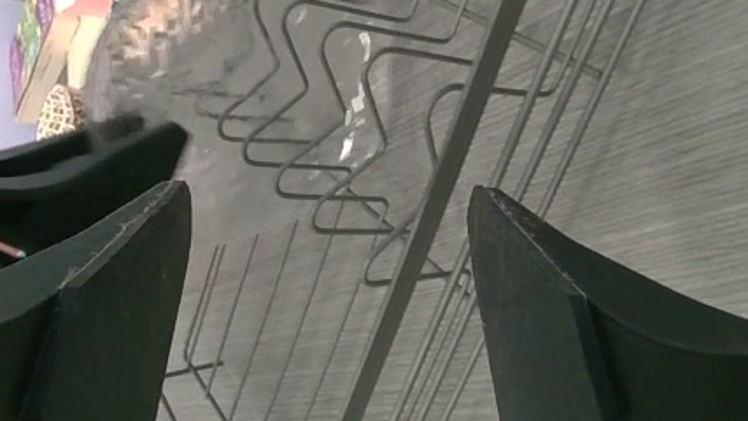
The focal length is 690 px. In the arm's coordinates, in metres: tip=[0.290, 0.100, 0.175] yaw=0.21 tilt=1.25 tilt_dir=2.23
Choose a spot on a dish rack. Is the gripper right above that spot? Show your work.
Dish rack: pixel (310, 320)
Where the gripper would land: (681, 211)
Error right in the picture ≈ -0.223 m
Error up in the picture ≈ -0.062 m
Picture right, in the arm's axes = (cos(yaw), sin(yaw)) = (cos(0.21), sin(0.21)) = (0.978, 0.208)
Picture up, in the arm's axes = (-sin(yaw), cos(yaw)) = (-0.208, 0.978)
Move = error right · picture right + error up · picture up = -0.223 · (0.978, 0.208) + (-0.062) · (-0.208, 0.978) = (-0.205, -0.107) m
Target = tip + move = (0.290, 0.100) + (-0.205, -0.107) = (0.085, -0.007) m
Distance to move = √((-0.205)² + (-0.107)²) = 0.231 m
Lined up (within 0.02 m)? 0.231 ≥ 0.02, so no
